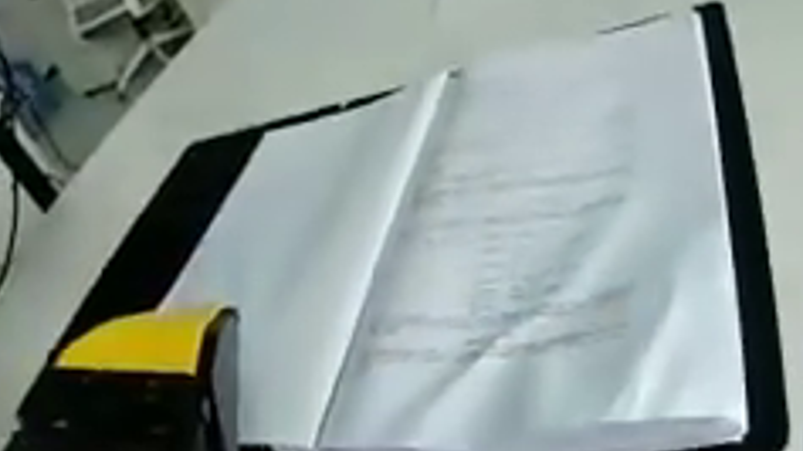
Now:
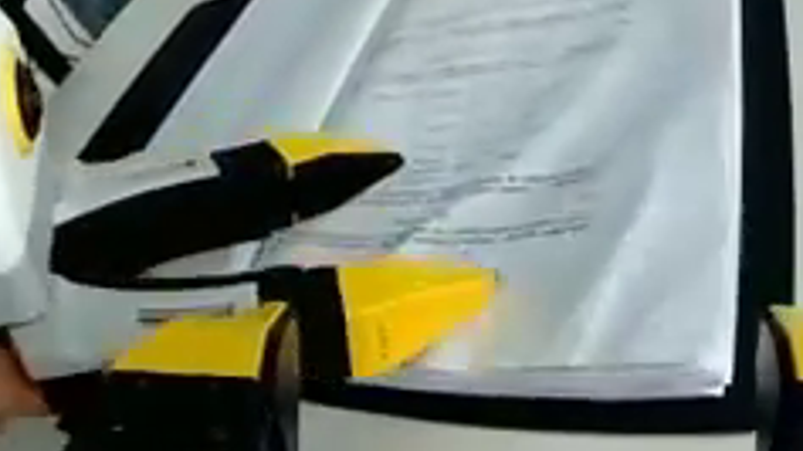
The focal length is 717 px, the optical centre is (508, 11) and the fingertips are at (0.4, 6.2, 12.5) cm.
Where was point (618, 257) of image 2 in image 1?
[652, 350]
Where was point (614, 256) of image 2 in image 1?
[649, 349]
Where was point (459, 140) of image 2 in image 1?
[508, 276]
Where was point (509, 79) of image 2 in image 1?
[542, 227]
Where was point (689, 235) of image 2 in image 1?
[703, 332]
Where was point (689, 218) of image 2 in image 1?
[701, 321]
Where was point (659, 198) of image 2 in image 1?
[679, 305]
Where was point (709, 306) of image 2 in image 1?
[726, 377]
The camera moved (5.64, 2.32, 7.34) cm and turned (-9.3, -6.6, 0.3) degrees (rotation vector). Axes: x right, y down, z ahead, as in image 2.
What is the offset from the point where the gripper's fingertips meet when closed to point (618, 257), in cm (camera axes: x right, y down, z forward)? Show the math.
Same point in image 1: (652, 350)
Lens distortion: too large to triangulate
Estimated depth ≈ 18.4 cm
Right of the camera ≈ 3.0 cm
Down from the camera ≈ 6.6 cm
From the fingertips = (right, down, depth) − fingertips = (3.0, 6.6, 18.4) − (0.4, 6.2, 12.5) = (2.6, 0.4, 5.9) cm
If I closed now, would that point be between the fingertips? no
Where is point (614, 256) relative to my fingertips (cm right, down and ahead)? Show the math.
Same point in image 1: (649, 349)
Lens distortion: too large to triangulate
Estimated depth ≈ 18.4 cm
Right of the camera ≈ 2.9 cm
Down from the camera ≈ 6.6 cm
From the fingertips = (right, down, depth) − fingertips = (2.9, 6.6, 18.4) − (0.4, 6.2, 12.5) = (2.5, 0.4, 5.9) cm
If I closed now, would that point be between the fingertips? no
